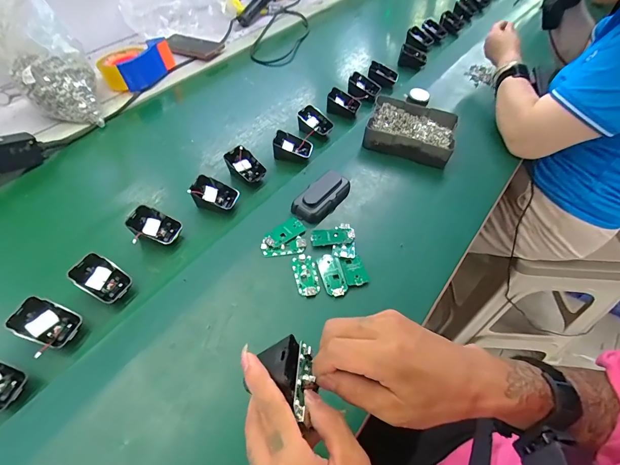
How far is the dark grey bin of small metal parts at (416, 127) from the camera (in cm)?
65.0
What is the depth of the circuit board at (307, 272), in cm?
47.3
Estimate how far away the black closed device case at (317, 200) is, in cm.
55.0
